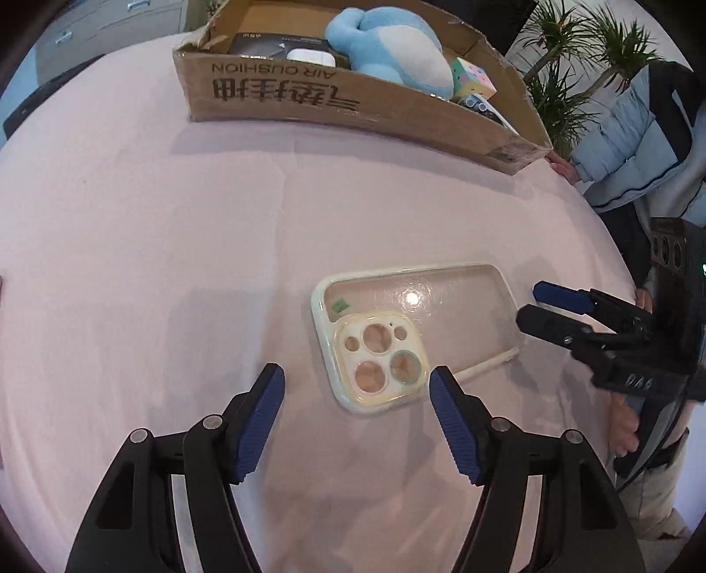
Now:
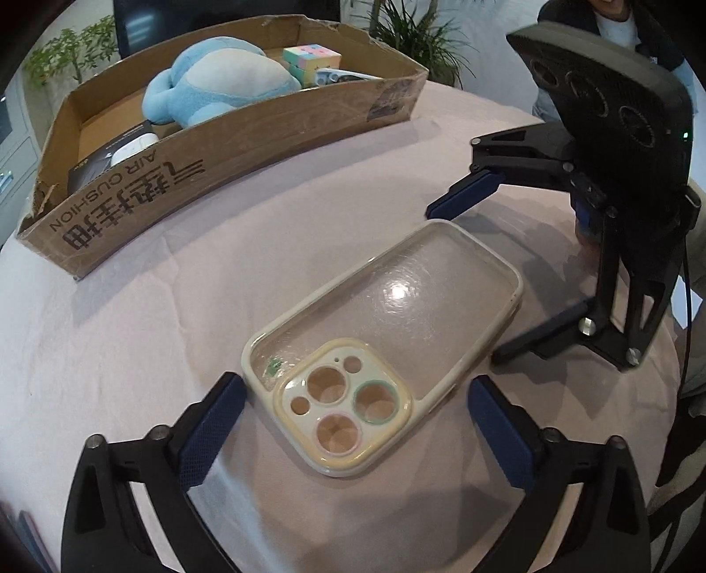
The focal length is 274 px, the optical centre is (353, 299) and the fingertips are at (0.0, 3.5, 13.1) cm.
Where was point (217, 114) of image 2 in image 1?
[392, 80]
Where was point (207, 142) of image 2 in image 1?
[372, 94]
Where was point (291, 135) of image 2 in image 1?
[429, 129]
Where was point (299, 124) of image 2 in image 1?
[440, 127]
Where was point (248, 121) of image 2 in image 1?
[409, 101]
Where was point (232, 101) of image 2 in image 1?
[404, 76]
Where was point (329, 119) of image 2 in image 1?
[461, 137]
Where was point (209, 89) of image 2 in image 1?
[391, 54]
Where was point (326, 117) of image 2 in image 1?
[460, 134]
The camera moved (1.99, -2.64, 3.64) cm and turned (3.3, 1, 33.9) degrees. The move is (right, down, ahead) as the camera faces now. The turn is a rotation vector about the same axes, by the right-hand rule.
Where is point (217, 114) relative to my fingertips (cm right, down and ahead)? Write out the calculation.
Match in image 1: (392, 80)
Lens distortion: too large to triangulate
Depth by eye ≈ 16.1 cm
Right of the camera ≈ -10.8 cm
Down from the camera ≈ -14.8 cm
From the fingertips = (right, down, depth) - fingertips = (-10.8, -14.8, 16.1) - (0.0, 3.5, 13.1) = (-10.8, -18.3, 3.0) cm
Would closing now pinch that exact spot? no
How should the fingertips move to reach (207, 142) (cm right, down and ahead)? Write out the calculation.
Match in image 1: (372, 94)
Lens distortion: too large to triangulate
Depth by eye ≈ 15.6 cm
Right of the camera ≈ -10.8 cm
Down from the camera ≈ -11.6 cm
From the fingertips = (right, down, depth) - fingertips = (-10.8, -11.6, 15.6) - (0.0, 3.5, 13.1) = (-10.8, -15.1, 2.5) cm
Would closing now pinch that exact spot? no
